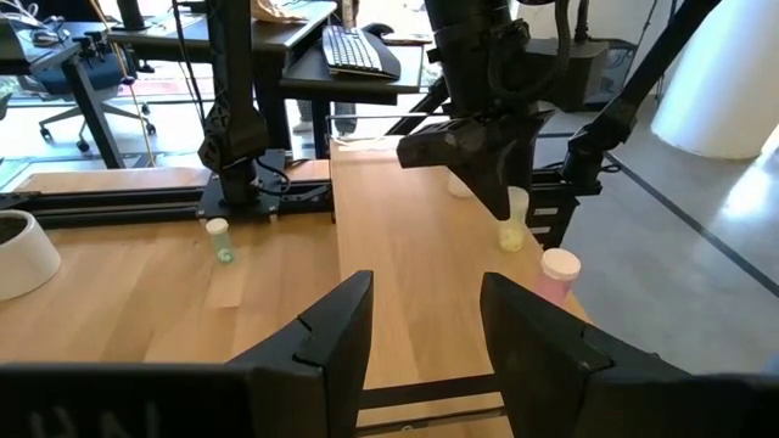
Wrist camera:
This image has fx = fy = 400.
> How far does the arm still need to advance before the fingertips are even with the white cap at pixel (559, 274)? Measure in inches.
5.9 in
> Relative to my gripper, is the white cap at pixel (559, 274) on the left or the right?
Right
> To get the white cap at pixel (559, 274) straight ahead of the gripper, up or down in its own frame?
Down
